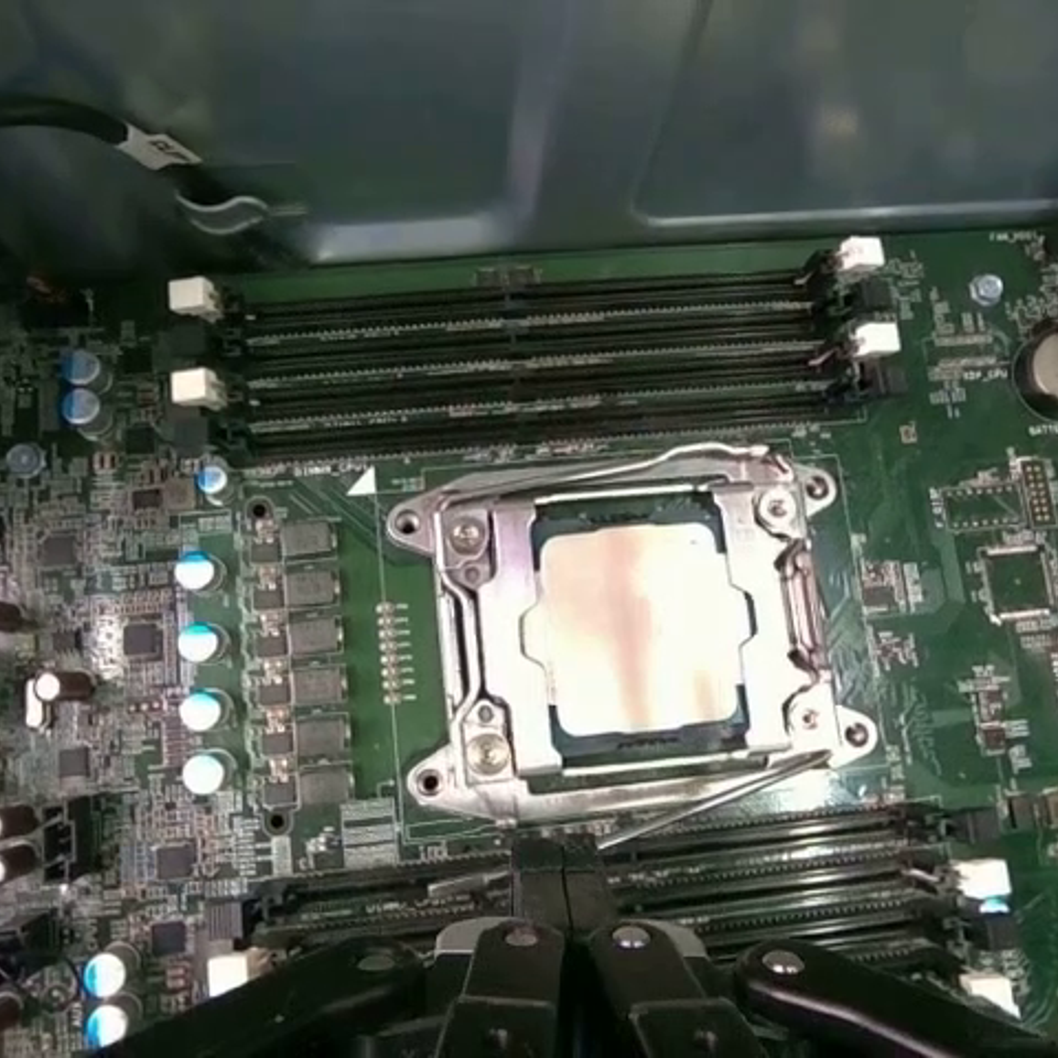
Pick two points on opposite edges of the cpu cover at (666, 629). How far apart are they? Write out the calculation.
Actual span ≈ 8.4 cm
Endpoints: (441, 659), (821, 609)
Span in pixels = √((821 − 441)² + (659 − 609)²) = 383 px
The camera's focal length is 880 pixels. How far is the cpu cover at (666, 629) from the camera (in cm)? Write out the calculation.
Depth = focal length × actual span ÷ span in pixels = 880 × 8.4 ÷ 383 = 19.3 cm
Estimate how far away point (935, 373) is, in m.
0.210
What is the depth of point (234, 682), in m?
0.185
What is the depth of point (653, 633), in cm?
18.5
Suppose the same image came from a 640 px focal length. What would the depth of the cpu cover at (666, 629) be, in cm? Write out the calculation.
Depth = focal length × actual span ÷ span in pixels = 640 × 8.4 ÷ 383 = 14.0 cm
